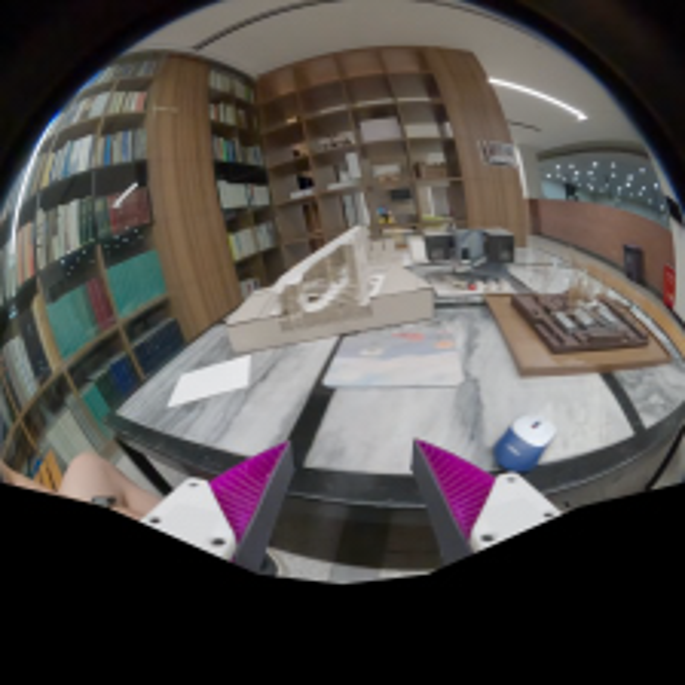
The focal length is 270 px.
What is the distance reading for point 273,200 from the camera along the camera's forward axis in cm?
269.3

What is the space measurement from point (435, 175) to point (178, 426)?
10.757 feet

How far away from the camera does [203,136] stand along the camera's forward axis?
1470 mm

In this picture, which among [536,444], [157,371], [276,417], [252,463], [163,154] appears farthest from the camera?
[163,154]

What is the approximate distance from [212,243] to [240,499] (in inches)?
83.67

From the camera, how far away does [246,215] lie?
7.698ft

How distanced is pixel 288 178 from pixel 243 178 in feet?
2.29

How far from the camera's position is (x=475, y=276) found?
31.63 inches

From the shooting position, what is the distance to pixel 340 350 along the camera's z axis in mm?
606

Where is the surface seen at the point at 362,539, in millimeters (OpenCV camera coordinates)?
(53, 540, 578)

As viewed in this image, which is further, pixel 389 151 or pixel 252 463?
pixel 389 151

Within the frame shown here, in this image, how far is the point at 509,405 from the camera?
353 millimetres

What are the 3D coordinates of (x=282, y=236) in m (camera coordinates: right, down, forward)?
(-0.699, -1.220, 2.901)

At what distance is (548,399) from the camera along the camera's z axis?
1.098ft

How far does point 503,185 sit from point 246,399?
10.024 feet

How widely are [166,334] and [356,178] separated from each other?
7.595 ft

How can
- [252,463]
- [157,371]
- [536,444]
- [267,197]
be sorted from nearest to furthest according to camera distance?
[252,463] → [536,444] → [157,371] → [267,197]

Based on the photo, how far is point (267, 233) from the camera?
8.495 ft

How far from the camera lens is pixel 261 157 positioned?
2.40 metres

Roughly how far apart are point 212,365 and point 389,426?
1.618 ft

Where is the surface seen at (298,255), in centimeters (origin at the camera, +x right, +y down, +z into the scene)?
(-58.0, -111.9, 331.4)

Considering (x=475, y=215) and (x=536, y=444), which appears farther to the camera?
(x=475, y=215)
